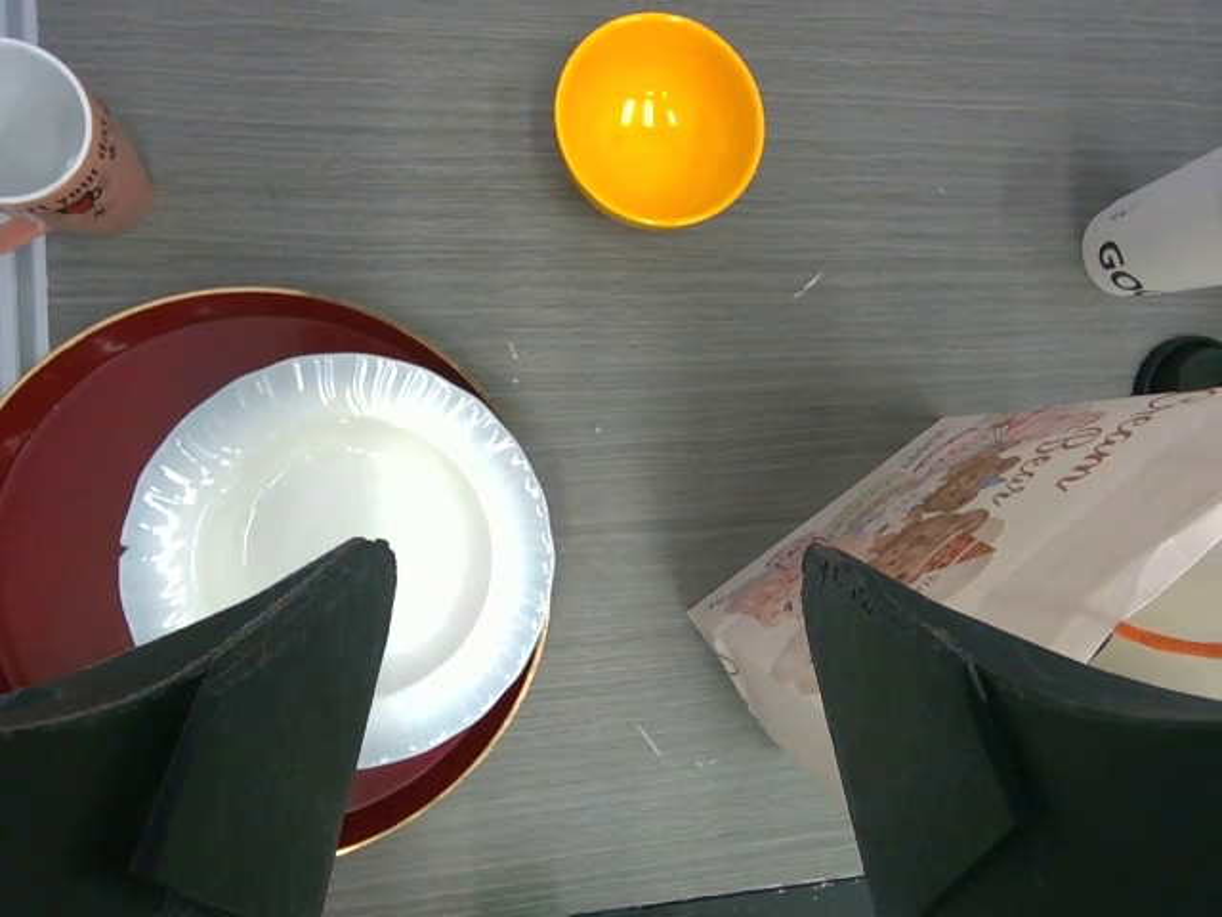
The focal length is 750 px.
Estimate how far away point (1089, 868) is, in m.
0.07
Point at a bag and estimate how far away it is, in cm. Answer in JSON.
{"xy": [1045, 520], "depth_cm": 26.3}
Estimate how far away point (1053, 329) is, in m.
0.49
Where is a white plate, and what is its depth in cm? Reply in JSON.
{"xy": [312, 453], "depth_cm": 39.3}
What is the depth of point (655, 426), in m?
0.45
